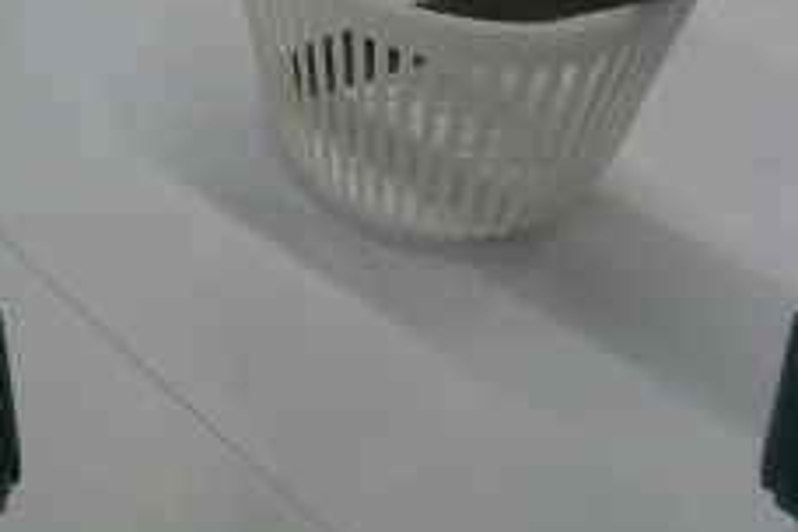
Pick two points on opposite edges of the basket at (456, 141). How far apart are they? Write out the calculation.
True size ≈ 11.5 cm
Edge pixels: (257, 57), (663, 57)
Size in the image = 663 - 257 = 406 px
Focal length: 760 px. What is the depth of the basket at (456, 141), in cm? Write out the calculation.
Distance = focal length * true size / size in the image = 760 * 11.5 / 406 = 21.5 cm
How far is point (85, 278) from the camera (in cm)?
25.7
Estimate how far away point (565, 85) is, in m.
0.188
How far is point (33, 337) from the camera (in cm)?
24.6
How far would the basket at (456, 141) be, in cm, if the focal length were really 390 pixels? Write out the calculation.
Distance = focal length * true size / size in the image = 390 * 11.5 / 406 = 11.0 cm
